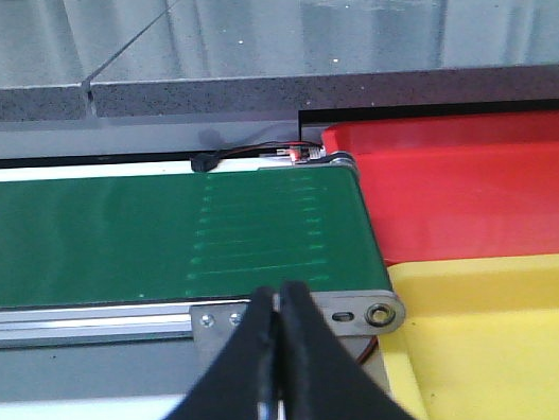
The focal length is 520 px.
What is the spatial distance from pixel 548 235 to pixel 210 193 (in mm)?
281

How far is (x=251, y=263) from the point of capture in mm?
310

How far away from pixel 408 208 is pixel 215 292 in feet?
0.831

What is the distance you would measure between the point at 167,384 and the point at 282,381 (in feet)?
0.831

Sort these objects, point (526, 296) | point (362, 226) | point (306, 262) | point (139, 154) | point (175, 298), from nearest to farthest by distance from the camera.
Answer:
point (175, 298) < point (306, 262) < point (362, 226) < point (526, 296) < point (139, 154)

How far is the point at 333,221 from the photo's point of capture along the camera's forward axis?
343 mm

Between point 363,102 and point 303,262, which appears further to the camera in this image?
point 363,102

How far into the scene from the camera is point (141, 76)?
553 mm

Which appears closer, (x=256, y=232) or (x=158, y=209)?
(x=256, y=232)

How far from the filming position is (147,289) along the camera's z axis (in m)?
0.294

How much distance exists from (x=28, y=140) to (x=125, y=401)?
0.384 metres

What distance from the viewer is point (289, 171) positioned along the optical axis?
406 millimetres

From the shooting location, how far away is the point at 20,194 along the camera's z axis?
394 millimetres

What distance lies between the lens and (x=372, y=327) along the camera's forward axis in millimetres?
287

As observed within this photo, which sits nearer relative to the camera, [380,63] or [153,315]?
[153,315]

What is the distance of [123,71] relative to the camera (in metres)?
0.572

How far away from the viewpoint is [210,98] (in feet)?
1.791

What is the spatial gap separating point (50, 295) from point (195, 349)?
0.086 metres

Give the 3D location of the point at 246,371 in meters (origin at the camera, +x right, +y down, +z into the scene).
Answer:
(-0.005, 0.024, 0.080)

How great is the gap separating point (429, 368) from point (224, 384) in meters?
0.274

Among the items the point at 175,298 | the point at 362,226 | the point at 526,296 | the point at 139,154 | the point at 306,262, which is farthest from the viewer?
the point at 139,154

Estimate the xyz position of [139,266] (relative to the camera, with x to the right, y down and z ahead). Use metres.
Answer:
(-0.083, 0.033, 0.311)

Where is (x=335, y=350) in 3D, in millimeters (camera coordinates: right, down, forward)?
(9, 22, 85)
